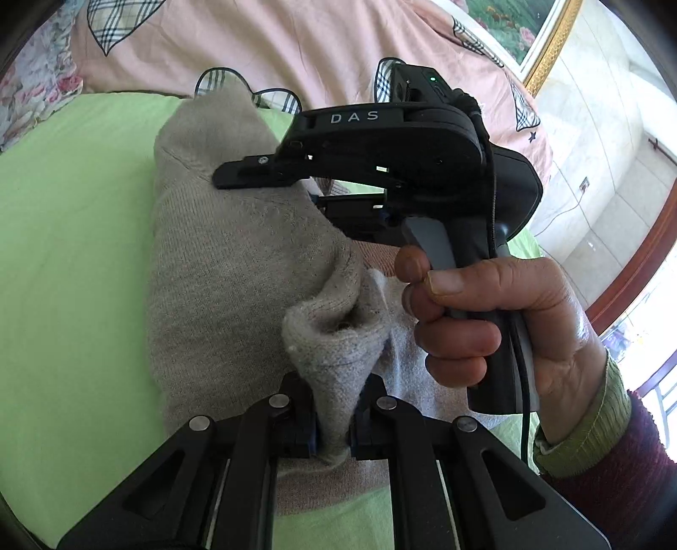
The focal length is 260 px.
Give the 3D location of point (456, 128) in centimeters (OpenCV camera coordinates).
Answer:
(4.8, -6.1, 8.0)

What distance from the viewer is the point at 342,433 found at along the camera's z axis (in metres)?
0.076

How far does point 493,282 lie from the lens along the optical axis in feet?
0.307

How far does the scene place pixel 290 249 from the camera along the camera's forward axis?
0.125 metres

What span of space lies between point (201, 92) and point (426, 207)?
0.436m

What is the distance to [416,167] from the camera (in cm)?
10.3

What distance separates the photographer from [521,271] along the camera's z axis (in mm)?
91

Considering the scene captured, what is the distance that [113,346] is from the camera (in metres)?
0.105

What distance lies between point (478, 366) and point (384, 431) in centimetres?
6.2

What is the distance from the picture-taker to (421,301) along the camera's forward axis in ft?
0.378

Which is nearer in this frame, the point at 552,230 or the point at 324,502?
the point at 324,502

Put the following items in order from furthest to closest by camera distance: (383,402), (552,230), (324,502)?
(552,230) > (324,502) > (383,402)

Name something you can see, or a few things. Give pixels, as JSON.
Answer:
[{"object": "pink quilt", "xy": [262, 42]}, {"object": "bed", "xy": [63, 236]}, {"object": "beige sweater", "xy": [220, 262]}]

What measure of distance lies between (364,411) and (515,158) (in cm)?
13.0

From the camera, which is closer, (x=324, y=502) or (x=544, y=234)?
(x=324, y=502)

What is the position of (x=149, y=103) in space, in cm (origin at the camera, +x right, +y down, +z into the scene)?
(-28.3, -27.9, 25.3)

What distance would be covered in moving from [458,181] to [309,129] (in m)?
0.070

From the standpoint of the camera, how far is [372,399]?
0.082m
